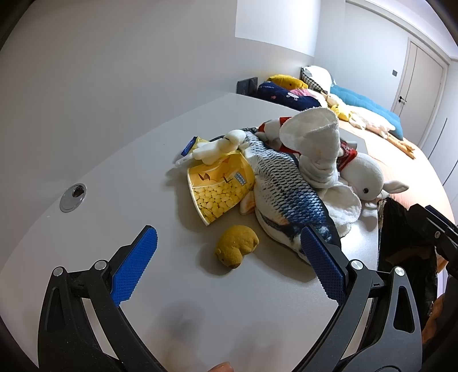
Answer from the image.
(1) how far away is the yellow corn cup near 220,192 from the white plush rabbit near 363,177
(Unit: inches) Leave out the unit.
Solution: 8.3
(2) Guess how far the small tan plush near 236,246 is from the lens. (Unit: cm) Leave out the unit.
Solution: 16.4
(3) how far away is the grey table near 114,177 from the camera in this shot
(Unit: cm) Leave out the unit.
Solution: 24.9
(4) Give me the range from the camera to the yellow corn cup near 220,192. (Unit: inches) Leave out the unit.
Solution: 8.3
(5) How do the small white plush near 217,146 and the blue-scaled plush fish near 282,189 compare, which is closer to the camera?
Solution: blue-scaled plush fish
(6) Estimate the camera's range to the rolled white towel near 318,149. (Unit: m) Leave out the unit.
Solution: 0.169
